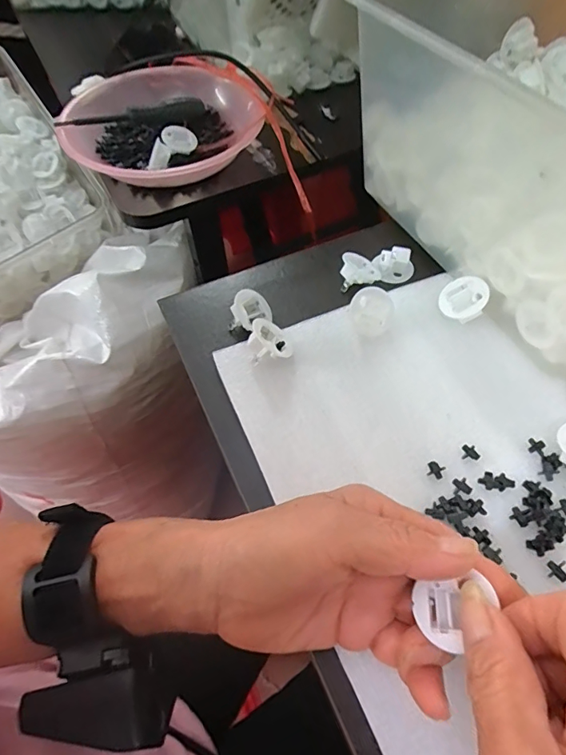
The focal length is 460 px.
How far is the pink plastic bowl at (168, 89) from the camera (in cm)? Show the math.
Edges: (57, 139), (262, 116)
Physical span ≈ 20.8 cm
Span in the image = √((262 − 57)² + (139 − 116)²) = 206 px
Distance from the camera = focal length × physical span / span in the image = 460 × 20.8 / 206 = 46.4 cm
